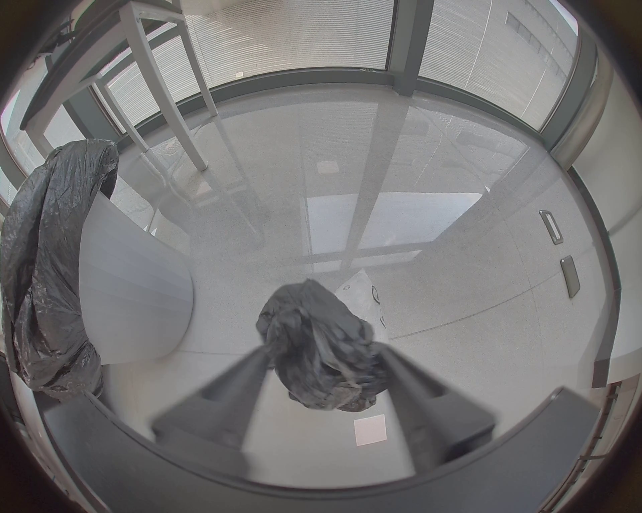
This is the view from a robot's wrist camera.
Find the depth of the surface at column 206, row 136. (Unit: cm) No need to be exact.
Maybe 40 cm.
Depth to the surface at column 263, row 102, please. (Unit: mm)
468 mm.
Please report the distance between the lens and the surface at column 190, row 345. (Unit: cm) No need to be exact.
It's 19 cm away.
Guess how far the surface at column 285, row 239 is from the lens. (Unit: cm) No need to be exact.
Close to 25 cm.
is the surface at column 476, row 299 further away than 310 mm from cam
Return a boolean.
false
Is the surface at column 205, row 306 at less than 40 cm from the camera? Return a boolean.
true
